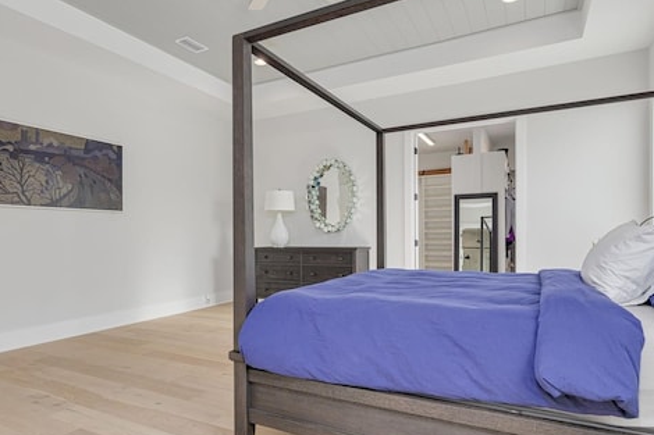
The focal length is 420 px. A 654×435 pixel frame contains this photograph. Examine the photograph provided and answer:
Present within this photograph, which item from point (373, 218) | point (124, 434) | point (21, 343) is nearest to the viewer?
point (124, 434)

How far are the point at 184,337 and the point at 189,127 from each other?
281 cm

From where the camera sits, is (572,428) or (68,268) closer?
(572,428)

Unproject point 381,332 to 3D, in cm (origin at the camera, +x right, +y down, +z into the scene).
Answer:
(19, 41, 147)

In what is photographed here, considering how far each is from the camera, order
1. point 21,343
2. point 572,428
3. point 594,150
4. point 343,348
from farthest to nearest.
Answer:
point 594,150
point 21,343
point 343,348
point 572,428

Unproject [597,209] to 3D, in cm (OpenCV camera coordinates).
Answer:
(251, -7, 404)

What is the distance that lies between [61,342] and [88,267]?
0.76 m

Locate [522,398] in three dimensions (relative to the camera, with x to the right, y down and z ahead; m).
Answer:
(0.59, 0.55, 1.27)

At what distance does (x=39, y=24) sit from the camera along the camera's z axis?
326 centimetres

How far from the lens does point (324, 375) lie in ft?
5.09

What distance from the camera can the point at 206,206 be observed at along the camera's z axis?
5.62 metres

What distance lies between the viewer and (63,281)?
381 cm

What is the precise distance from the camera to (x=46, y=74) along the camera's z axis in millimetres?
3776

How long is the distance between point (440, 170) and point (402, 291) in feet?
20.2

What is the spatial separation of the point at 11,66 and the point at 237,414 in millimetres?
3606

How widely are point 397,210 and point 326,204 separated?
957 mm

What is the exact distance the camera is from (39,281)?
3624 millimetres

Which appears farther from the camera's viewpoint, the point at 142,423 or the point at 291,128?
the point at 291,128

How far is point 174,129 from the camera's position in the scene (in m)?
5.16

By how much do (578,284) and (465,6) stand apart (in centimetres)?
280

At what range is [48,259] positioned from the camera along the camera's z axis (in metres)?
3.71

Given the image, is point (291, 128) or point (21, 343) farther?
point (291, 128)

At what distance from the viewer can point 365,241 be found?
17.2ft
